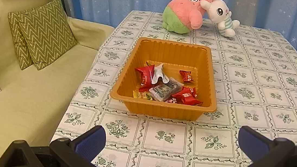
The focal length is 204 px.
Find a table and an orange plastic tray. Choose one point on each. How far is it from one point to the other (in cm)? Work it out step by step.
Table: at (273, 80), depth ≈ 60.1 cm
Orange plastic tray: at (177, 46), depth ≈ 59.2 cm
Difference in the image plane ≈ 32.5 cm
Depth difference = 60.1 - 59.2 = 0.9 cm
Straight-line distance = √(difference in the image plane² + depth difference²) = √(32.5² + 0.9²) = 32.5 cm
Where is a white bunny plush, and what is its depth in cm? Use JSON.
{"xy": [220, 13], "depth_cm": 75.4}
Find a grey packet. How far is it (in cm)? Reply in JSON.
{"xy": [166, 90], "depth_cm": 48.5}
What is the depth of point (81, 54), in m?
1.228
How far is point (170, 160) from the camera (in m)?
0.359
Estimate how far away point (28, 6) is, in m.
1.019
